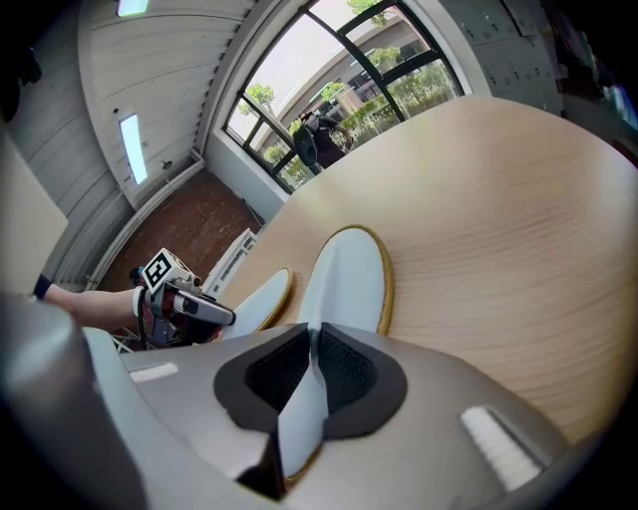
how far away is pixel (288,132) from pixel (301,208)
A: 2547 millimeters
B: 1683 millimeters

A

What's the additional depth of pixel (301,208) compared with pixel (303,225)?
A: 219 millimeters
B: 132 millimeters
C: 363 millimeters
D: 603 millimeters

B

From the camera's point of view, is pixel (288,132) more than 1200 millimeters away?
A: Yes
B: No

A

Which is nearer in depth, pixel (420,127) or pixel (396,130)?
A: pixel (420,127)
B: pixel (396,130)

A

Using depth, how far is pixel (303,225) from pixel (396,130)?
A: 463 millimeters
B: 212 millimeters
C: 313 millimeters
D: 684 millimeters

A

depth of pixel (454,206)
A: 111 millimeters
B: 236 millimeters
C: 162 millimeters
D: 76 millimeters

A

